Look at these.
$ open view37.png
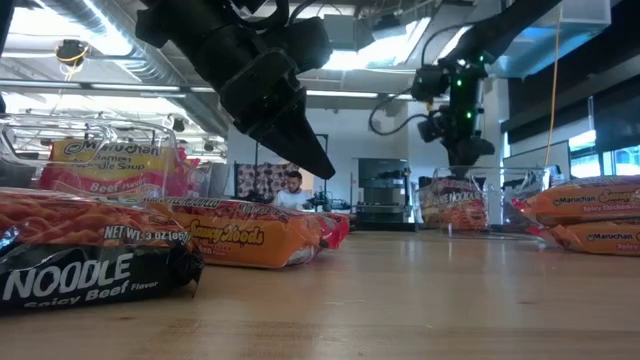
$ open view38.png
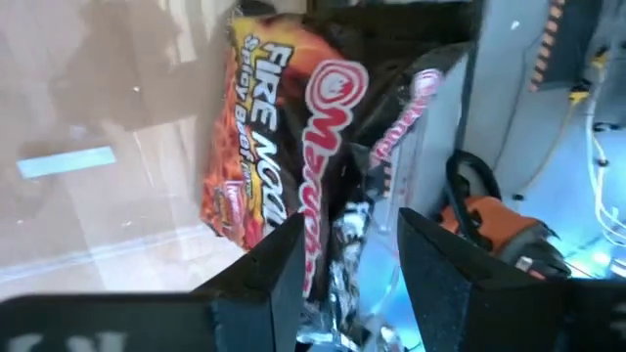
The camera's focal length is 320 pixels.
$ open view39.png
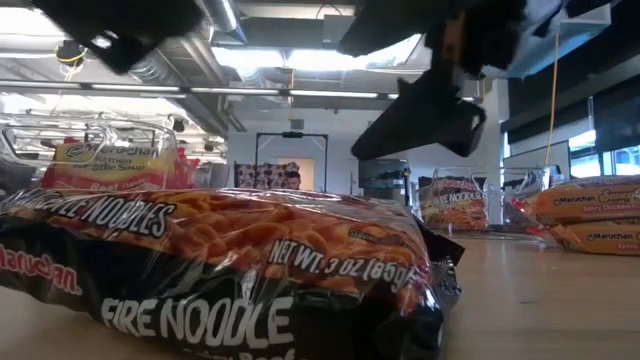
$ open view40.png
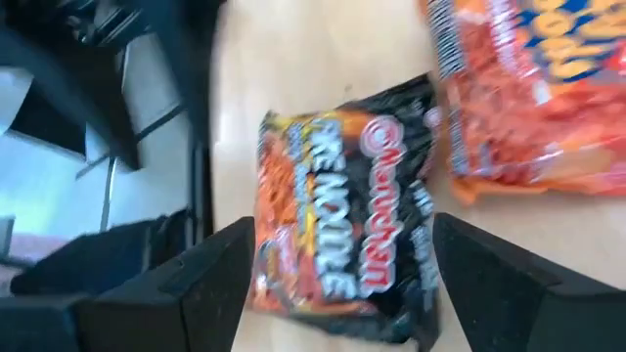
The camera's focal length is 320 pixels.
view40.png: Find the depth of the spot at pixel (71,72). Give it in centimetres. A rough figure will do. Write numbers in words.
Fifteen centimetres.
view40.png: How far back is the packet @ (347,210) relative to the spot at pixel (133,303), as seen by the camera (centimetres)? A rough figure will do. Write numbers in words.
Twelve centimetres.
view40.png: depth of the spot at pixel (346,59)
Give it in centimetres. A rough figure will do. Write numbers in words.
Twenty-four centimetres.
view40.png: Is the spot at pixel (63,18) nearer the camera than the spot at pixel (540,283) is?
No.
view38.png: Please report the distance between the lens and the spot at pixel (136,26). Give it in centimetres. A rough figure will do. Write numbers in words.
Fifteen centimetres.
